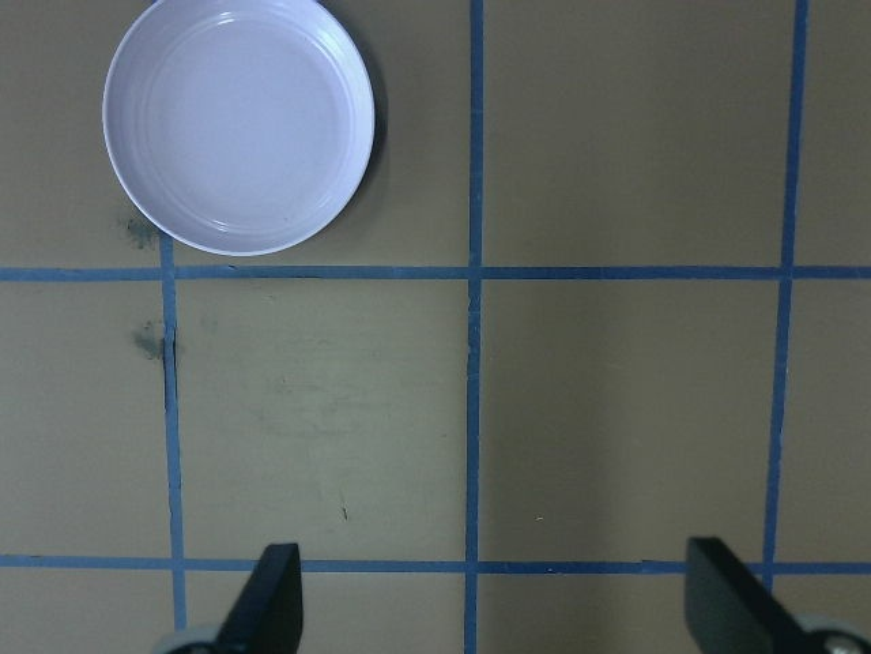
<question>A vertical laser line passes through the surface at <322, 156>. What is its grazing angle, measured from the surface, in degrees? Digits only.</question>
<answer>86</answer>
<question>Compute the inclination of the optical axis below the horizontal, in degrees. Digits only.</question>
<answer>84</answer>
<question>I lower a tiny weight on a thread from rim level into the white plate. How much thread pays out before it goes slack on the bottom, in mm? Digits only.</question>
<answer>23</answer>
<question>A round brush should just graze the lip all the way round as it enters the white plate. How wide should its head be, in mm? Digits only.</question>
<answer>189</answer>
